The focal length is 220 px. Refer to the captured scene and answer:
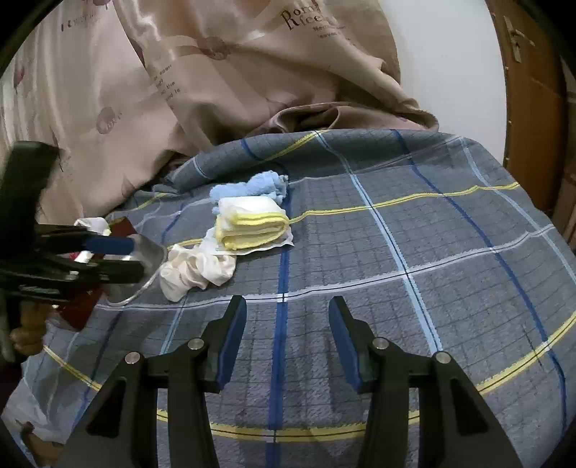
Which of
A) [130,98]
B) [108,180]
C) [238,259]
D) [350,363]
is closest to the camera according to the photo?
[350,363]

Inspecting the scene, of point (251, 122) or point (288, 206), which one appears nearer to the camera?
point (288, 206)

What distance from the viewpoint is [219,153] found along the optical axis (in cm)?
34.9

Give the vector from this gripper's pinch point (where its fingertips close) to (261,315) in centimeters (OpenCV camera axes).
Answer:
(-2.1, 1.9, 3.9)

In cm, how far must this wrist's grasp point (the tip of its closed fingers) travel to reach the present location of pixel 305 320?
3.4

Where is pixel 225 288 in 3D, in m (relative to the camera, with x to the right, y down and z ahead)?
(-0.058, 0.041, 0.200)

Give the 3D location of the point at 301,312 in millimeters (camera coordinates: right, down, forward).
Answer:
(11, 51, 162)

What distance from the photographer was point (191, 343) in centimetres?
7.5

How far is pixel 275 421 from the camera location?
0.330ft

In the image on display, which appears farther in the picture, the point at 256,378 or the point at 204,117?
the point at 204,117

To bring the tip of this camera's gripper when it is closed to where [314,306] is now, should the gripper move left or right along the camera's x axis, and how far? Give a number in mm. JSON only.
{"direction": "right", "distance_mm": 20}

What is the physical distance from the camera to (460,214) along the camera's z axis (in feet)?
0.62

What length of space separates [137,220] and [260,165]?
12.33 inches

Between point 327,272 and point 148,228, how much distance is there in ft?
1.19

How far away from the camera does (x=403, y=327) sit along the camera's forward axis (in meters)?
0.13

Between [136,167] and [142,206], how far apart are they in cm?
10.5

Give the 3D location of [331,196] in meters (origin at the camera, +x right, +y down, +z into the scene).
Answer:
(0.060, -0.063, 0.284)

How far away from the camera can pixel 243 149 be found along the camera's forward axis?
330mm

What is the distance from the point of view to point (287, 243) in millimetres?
228

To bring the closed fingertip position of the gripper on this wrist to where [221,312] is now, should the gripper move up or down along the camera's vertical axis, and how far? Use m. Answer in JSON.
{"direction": "down", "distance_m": 0.021}

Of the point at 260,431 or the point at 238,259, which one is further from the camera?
the point at 238,259

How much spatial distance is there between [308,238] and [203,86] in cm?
31.5

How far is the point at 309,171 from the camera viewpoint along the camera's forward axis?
13.73 inches

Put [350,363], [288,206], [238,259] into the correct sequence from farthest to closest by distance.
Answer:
[288,206], [238,259], [350,363]

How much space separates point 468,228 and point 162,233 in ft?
1.42

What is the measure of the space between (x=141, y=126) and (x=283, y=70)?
0.36m

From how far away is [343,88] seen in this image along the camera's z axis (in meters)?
0.36
